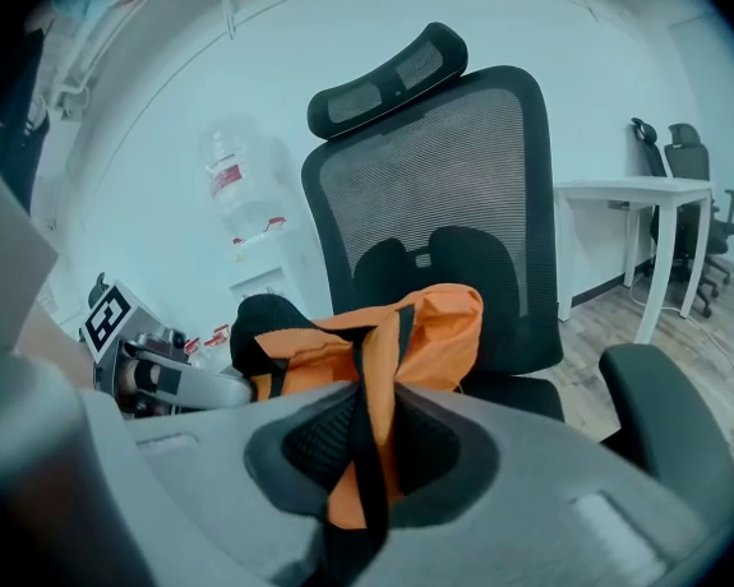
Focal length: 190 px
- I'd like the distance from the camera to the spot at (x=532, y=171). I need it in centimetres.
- Close to 20.2 centimetres.
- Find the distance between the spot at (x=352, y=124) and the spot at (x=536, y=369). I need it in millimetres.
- 626 millimetres or so.
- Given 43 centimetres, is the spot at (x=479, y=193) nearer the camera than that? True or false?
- True.
